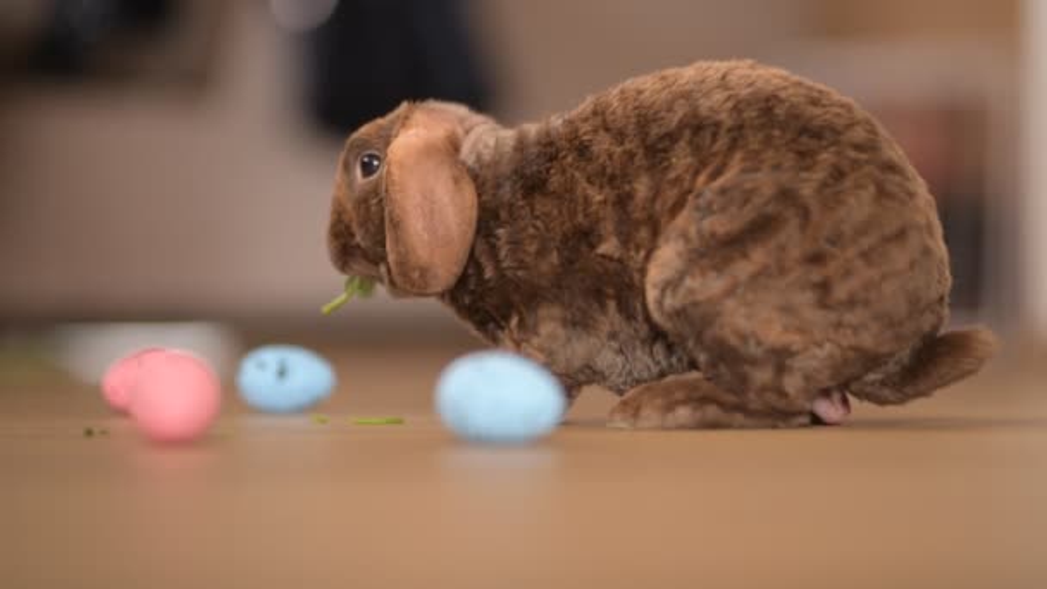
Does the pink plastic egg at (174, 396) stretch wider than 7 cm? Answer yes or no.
No
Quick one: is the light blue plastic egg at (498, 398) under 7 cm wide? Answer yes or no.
Yes
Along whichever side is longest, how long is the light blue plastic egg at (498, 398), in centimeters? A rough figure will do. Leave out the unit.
6
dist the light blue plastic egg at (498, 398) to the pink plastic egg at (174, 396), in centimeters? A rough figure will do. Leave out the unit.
15
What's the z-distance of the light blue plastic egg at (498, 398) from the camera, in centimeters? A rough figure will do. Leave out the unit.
98
